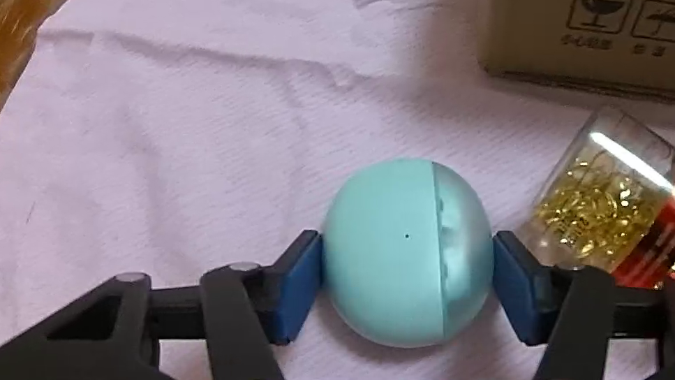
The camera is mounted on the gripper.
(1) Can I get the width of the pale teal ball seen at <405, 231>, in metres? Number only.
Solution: 0.045
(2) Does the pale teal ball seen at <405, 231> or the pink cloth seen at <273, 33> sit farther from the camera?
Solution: pink cloth
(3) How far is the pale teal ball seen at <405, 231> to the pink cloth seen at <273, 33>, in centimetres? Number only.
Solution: 12.1
